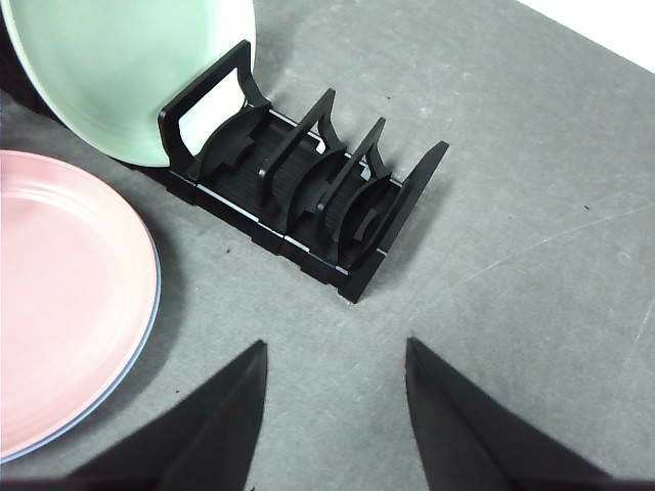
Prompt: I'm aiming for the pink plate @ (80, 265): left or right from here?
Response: The pink plate @ (80, 265)? left.

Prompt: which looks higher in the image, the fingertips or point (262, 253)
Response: Point (262, 253) is higher in the image.

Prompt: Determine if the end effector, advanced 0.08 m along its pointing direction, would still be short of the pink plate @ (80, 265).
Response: yes

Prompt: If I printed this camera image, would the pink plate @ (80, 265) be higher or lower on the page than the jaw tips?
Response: In the camera image, the pink plate @ (80, 265) appears higher than the jaw tips.

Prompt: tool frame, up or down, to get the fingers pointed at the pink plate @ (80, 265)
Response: It's down in the gripper's frame.

